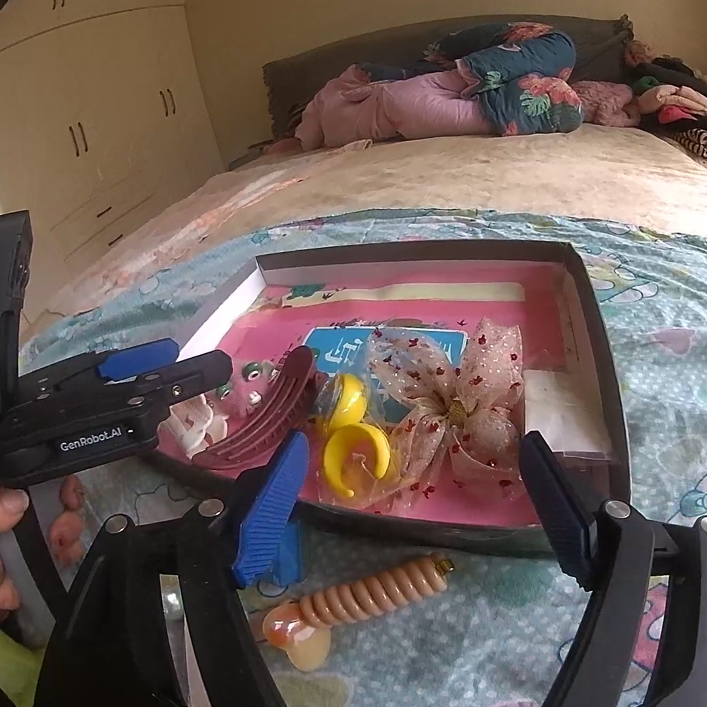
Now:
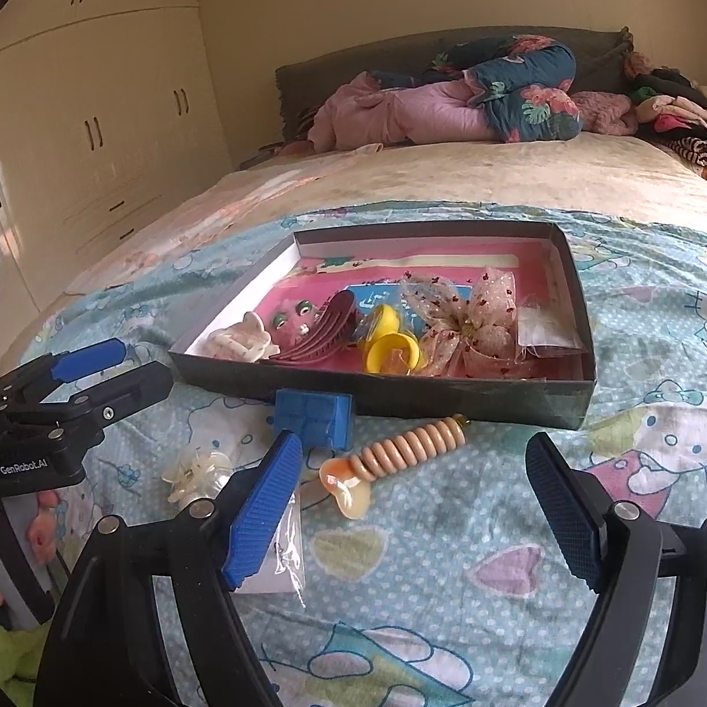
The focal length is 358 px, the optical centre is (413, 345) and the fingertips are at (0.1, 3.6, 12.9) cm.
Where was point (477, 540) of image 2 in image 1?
[458, 696]
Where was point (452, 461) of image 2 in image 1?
[430, 608]
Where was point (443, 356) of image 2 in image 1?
[422, 457]
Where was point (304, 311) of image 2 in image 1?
[253, 376]
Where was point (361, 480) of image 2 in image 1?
[315, 629]
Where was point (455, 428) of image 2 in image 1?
[432, 575]
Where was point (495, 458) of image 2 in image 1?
[485, 610]
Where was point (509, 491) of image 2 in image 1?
[500, 647]
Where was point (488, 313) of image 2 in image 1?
[484, 394]
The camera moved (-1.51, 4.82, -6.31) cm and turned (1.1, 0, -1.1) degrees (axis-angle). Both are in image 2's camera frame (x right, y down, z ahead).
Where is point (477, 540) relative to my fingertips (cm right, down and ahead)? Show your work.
Match in image 1: (458, 696)
Lens distortion: too large to triangulate
Depth ≈ 14.6 cm
Right of the camera ≈ 3.0 cm
Down from the camera ≈ 9.1 cm
Offset = (right, down, depth) - fingertips = (3.0, 9.1, 14.6) - (0.1, 3.6, 12.9) = (2.9, 5.5, 1.7) cm
Would the fingertips close on that exact spot? no
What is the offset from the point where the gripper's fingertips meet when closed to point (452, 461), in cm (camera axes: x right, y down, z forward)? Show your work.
Match in image 1: (430, 608)
Lens distortion: too large to triangulate
Depth ≈ 17.6 cm
Right of the camera ≈ 2.0 cm
Down from the camera ≈ 6.0 cm
Offset = (right, down, depth) - fingertips = (2.0, 6.0, 17.6) - (0.1, 3.6, 12.9) = (1.9, 2.4, 4.7) cm
Would the fingertips close on that exact spot? no
